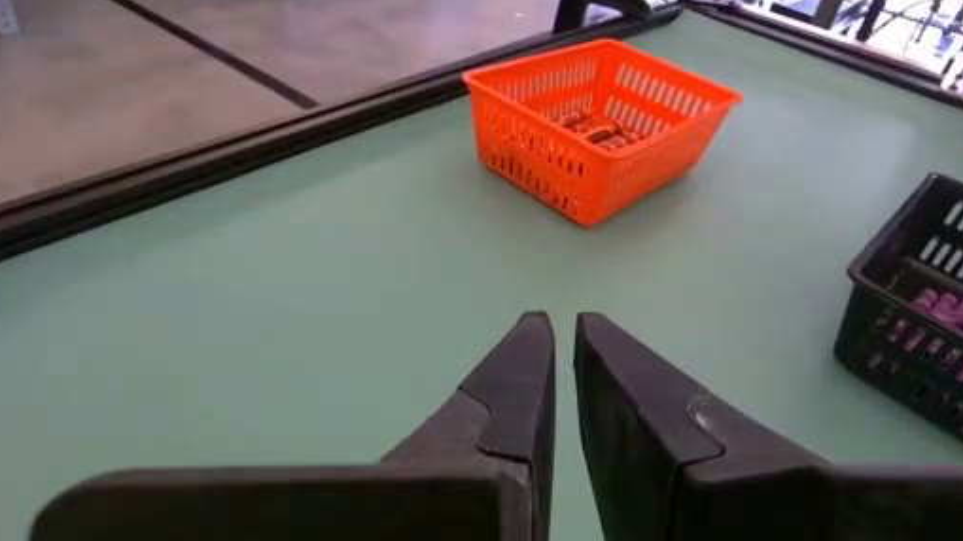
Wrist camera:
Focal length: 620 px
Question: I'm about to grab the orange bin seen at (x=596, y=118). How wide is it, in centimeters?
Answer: It measures about 17.1 cm.

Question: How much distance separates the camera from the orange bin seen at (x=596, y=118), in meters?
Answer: About 0.460 m from the camera.

